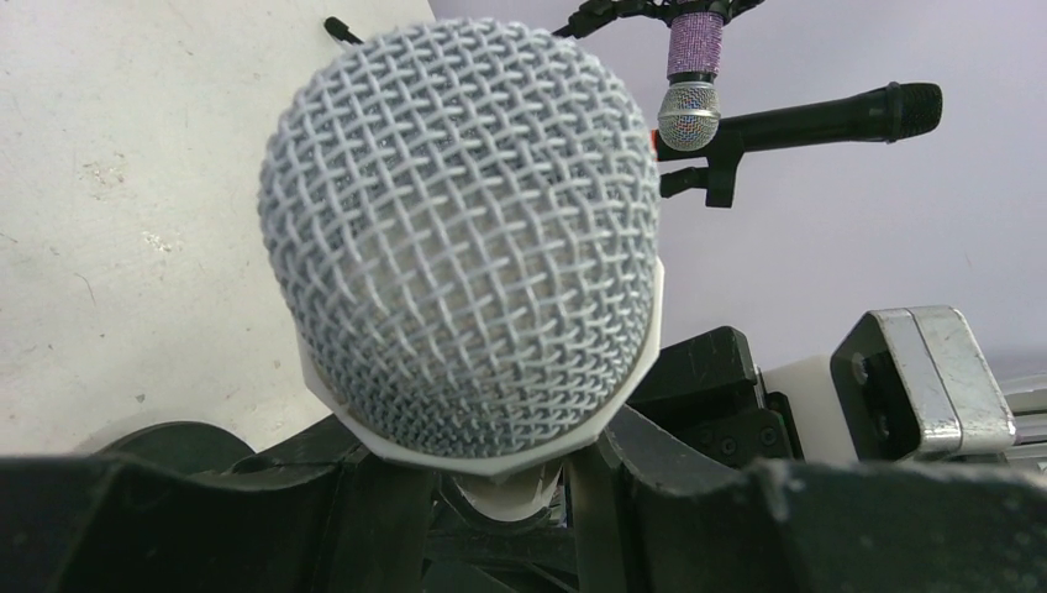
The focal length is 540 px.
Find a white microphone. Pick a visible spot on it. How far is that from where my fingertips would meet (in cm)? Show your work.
Where the fingertips would meet: at (502, 364), depth: about 14.9 cm
White microphone: at (459, 198), depth: about 6.4 cm
Forward = object depth - fingertip depth = 6.4 - 14.9 = -8.5 cm
Right of the fingertips: about -0.2 cm
Down from the fingertips: about -2.9 cm
Straight-line distance = sqrt(forward^2 + right^2 + down^2) = sqrt((-8.5)^2 + (-0.2)^2 + (-2.9)^2) = 9.0 cm
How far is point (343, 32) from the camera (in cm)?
53.3
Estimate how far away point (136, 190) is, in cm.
33.7
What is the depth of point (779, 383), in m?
0.198
